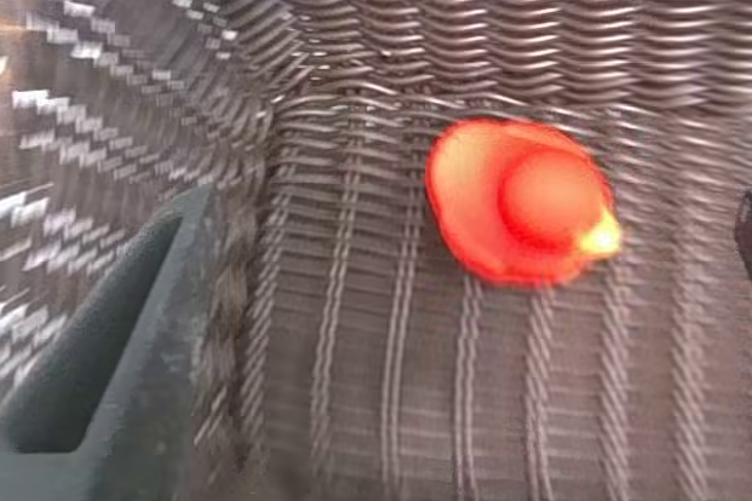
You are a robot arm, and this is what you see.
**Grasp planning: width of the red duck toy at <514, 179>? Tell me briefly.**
Around 4.9 centimetres, I'd say.

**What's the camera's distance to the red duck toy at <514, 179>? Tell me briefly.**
Looks like 20.3 centimetres.

